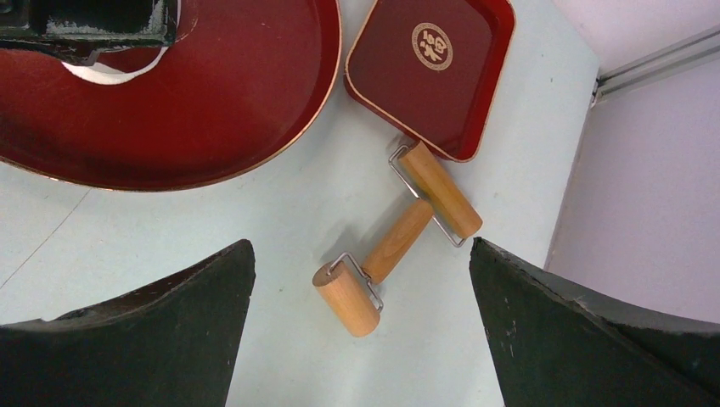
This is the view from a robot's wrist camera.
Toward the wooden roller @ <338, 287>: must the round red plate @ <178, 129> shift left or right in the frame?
right

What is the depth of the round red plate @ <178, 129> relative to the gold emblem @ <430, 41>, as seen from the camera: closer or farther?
closer

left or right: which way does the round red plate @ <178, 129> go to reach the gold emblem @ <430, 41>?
right

